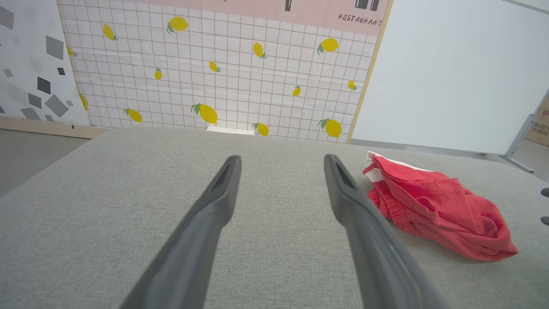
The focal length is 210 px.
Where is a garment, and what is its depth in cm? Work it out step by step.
Pixel: (422, 198)
Edge pixels: (427, 237), (452, 178)
Span in the image = sqrt((452 - 427)^2 + (237 - 178)^2) = 64 px
Real span ≈ 7.8 cm
Distance from the camera = focal length * real span / span in the image = 210 * 7.8 / 64 = 25.6 cm
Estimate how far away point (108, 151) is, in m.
0.369
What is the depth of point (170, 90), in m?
0.908
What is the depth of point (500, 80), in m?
1.060
